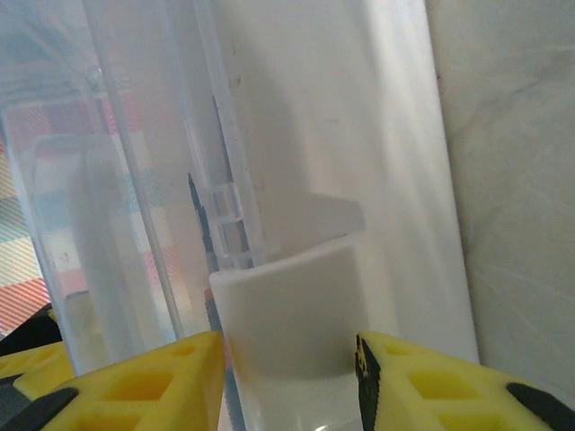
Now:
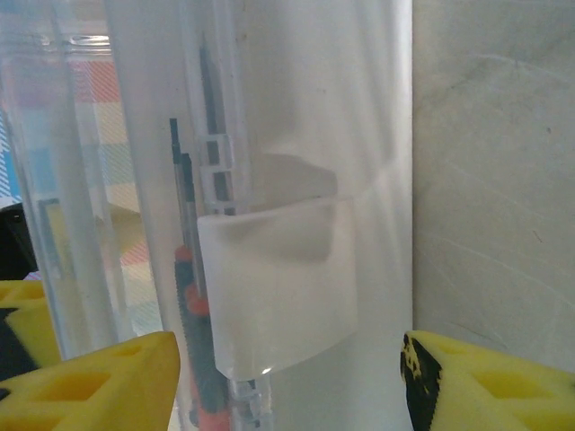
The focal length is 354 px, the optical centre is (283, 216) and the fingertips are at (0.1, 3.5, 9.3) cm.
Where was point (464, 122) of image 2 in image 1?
[540, 134]
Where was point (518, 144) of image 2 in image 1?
out of view
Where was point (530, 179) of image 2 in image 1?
out of view
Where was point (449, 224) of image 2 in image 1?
[529, 260]
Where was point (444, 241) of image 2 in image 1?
[521, 279]
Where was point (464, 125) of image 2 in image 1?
[539, 137]
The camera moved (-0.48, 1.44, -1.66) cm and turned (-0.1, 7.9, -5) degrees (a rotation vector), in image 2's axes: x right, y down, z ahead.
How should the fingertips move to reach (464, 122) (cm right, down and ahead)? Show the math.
In image 1: (540, 134)
Lens distortion: small
Corrected for the turn = (540, 134) rotated by (0.1, -7.9, 5) degrees = (477, 159)
Shift in y = 159 - 122 = 37 px
Pixels from centre = 159 - 216 = -57 px
Depth = (focal length * move down - pixels from centre * move ahead) / shift = (354 * 1.44 - (-57) * (-1.66)) / 37 = (509.76 - 94.62) / 37 = 415.14 / 37 = 11.2 cm
Right of the camera = (x - centre x) * depth / focal length = (464 - 283) * 11.2 / 354 = 5.7 cm
Down from the camera = (y - centre y) * depth / focal length = (122 - 216) * 11.2 / 354 = -3.0 cm
From the fingertips = (right, down, depth) - fingertips = (5.7, -3.0, 11.2) - (0.1, 3.5, 9.3) = (5.6, -6.5, 1.9) cm
Between the fingers? no
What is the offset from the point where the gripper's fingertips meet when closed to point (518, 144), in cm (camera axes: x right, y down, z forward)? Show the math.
In image 1: out of view, so can't triangulate
Estimated depth: about 9.6 cm
Right of the camera = (x - centre x) * depth / focal length = (518 - 283) * 9.6 / 354 = 6.4 cm
Down from the camera = (y - centre y) * depth / focal length = (144 - 216) * 9.6 / 354 = -2.0 cm
From the fingertips = (right, down, depth) - fingertips = (6.4, -2.0, 9.6) - (0.1, 3.5, 9.3) = (6.3, -5.5, 0.3) cm
Between the fingers? no
